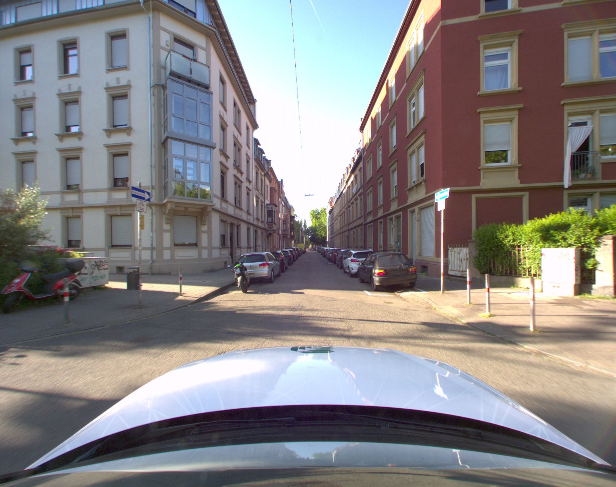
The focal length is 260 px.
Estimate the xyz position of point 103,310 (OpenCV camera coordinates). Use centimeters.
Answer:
(-528, 170, 668)

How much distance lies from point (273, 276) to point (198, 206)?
6348mm

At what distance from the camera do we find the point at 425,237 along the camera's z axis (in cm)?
1382

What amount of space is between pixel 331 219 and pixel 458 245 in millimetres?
63804

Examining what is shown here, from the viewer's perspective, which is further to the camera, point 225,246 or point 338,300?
point 225,246

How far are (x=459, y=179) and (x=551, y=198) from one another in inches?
146

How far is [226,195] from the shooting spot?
18909 mm

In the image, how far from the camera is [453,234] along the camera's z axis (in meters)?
11.5

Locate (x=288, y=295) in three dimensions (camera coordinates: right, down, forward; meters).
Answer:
(-0.64, 1.69, 8.45)

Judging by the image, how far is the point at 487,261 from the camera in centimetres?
980

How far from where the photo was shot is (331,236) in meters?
72.7

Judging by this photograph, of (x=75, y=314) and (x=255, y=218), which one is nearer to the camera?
(x=75, y=314)

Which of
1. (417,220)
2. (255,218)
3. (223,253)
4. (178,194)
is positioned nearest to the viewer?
(178,194)

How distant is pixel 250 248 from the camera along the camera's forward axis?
85.8 ft

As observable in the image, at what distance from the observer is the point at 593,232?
23.0 feet

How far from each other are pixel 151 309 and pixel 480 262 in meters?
11.2

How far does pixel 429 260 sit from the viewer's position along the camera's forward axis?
12887mm

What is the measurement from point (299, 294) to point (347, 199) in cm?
3378

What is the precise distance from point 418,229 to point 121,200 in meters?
16.4

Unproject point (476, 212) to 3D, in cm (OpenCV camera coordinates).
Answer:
(738, -132, 1139)

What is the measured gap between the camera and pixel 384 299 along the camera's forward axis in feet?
26.3

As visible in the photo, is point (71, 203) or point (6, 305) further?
point (71, 203)

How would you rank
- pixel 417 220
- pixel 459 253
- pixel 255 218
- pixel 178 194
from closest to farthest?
pixel 459 253 → pixel 178 194 → pixel 417 220 → pixel 255 218
